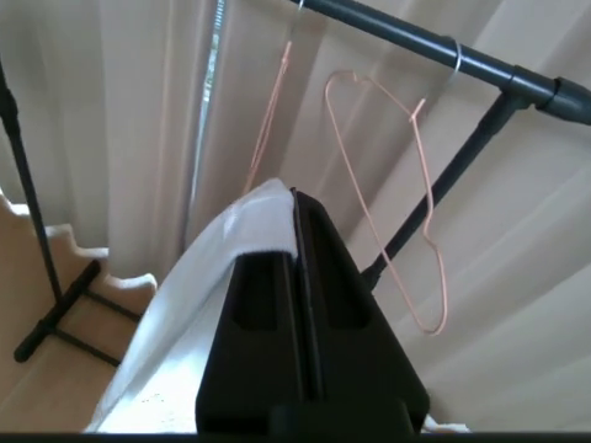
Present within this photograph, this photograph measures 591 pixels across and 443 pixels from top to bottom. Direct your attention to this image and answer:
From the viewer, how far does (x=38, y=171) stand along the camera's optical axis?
1.229m

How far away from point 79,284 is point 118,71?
85.2 centimetres

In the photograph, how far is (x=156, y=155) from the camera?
0.986 meters

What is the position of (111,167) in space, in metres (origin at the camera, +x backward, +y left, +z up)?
(-0.981, 0.469, 0.136)

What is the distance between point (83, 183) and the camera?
114.0 cm

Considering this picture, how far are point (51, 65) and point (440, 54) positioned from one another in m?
0.859

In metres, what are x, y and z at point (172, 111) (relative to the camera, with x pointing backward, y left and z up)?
(-0.849, 0.266, 0.239)

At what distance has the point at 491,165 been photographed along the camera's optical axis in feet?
2.411

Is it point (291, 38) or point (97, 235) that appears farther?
point (97, 235)

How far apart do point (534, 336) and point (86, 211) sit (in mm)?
1279

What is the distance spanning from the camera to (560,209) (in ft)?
2.383

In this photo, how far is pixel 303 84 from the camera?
690 mm

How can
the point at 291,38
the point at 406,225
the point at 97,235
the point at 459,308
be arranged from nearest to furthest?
the point at 406,225 → the point at 291,38 → the point at 459,308 → the point at 97,235

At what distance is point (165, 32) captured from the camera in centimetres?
74.5

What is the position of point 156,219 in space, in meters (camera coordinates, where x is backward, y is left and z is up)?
(-1.165, 0.414, 0.005)

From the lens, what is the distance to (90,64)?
82.7cm

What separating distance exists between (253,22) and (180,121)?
0.889 feet

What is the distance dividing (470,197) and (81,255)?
130.5 centimetres

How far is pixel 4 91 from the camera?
66.7cm

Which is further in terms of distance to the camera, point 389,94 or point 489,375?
point 489,375

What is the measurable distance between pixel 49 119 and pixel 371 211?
0.881 m

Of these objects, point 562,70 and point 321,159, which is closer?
point 562,70

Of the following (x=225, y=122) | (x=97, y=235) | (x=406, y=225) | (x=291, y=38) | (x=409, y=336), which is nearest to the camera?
(x=406, y=225)
